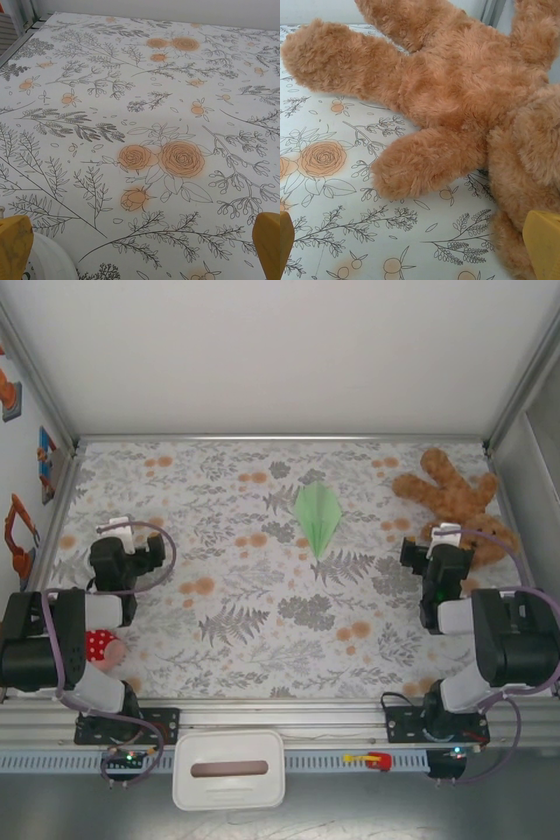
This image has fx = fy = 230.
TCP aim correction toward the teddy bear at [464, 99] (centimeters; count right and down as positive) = 4.2, -2.3
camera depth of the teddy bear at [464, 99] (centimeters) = 17.0
